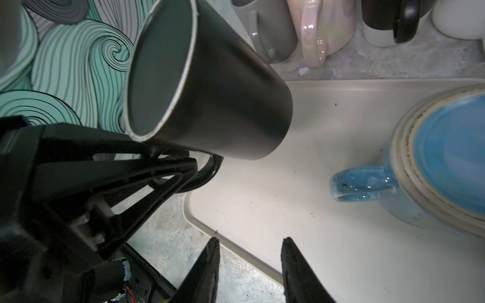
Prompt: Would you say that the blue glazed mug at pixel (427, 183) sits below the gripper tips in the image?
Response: No.

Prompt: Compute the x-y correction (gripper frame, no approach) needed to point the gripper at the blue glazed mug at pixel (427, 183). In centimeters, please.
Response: 10.4 cm to the right, 2.7 cm up.

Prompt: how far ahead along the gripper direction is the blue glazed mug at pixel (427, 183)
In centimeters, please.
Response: 1.9 cm.

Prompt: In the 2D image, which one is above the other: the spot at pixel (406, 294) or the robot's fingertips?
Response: The robot's fingertips.

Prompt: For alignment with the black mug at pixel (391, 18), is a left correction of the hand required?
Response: No.

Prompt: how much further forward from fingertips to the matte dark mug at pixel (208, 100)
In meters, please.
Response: 0.026 m.

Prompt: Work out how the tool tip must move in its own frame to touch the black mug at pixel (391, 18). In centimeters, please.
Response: 16.9 cm to the right, 12.8 cm up, 18.4 cm forward.

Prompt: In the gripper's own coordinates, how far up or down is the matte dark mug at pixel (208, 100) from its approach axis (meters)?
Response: 0.070 m up.

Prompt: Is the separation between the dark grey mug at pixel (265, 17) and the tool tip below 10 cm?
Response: No.

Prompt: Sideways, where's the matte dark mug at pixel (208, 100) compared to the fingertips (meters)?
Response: 0.021 m to the left.

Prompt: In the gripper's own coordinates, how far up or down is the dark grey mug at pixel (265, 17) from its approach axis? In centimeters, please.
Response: 14.0 cm up.

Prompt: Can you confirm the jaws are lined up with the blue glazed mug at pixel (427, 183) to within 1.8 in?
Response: No.

